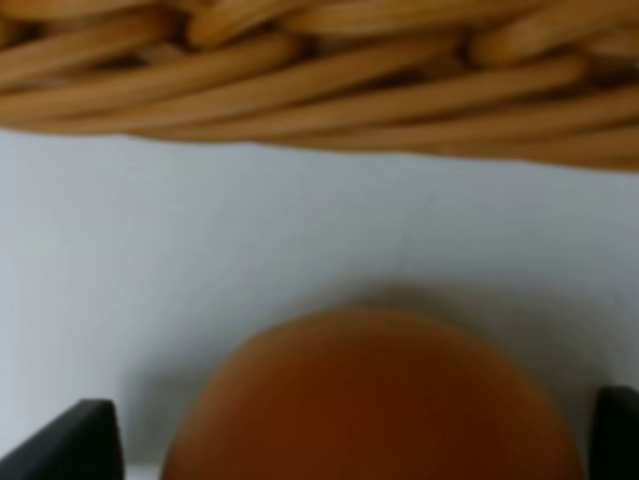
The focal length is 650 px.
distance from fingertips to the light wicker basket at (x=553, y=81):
70 mm
